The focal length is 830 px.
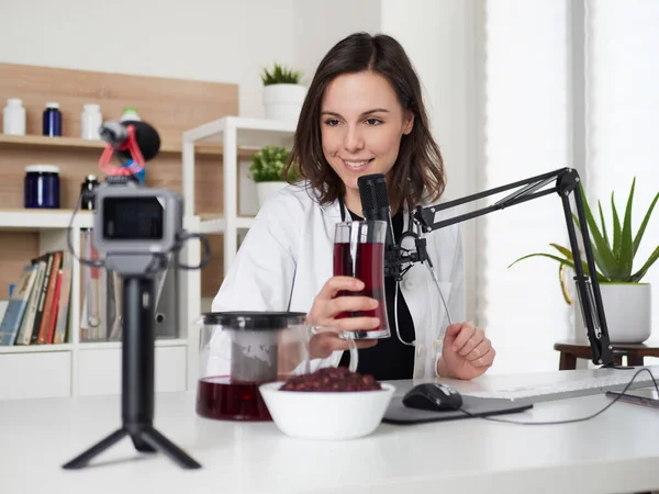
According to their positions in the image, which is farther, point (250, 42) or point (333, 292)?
point (250, 42)

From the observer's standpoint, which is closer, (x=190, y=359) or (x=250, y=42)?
(x=190, y=359)

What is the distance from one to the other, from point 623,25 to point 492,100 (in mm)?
642

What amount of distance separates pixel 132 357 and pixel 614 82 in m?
2.54

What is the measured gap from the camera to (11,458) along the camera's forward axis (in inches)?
33.4

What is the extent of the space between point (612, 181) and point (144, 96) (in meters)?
1.94

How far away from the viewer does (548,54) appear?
322cm

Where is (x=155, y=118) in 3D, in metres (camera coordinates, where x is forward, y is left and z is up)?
(3.58, 0.75, 0.56)

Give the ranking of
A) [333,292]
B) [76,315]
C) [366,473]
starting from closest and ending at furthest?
1. [366,473]
2. [333,292]
3. [76,315]

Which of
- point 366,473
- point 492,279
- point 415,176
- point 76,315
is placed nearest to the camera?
point 366,473

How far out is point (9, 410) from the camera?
1.15 m

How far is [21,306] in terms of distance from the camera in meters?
2.70

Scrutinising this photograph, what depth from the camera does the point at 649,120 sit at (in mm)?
2760

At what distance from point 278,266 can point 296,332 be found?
2.20 feet

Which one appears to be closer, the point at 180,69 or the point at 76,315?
the point at 76,315

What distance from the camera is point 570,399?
50.4 inches

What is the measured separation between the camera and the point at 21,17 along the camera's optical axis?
11.0 feet

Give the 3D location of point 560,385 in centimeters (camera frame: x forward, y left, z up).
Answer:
(134, -37, -22)

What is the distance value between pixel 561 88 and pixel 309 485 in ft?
9.00

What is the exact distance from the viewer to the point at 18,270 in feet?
10.9

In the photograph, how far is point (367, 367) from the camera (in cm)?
175

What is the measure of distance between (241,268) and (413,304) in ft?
1.28

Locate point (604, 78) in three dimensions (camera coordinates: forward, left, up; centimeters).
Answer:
(297, -99, 60)
